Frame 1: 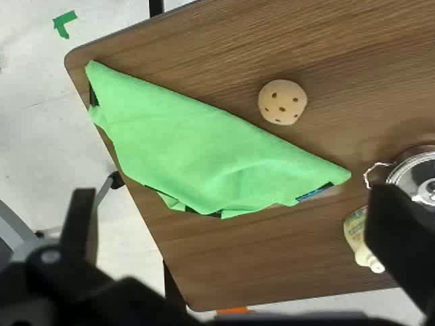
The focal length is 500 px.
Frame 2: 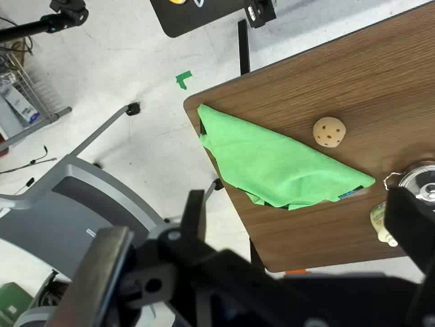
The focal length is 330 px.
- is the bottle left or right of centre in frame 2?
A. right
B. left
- A
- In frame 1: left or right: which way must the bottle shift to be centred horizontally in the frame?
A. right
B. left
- B
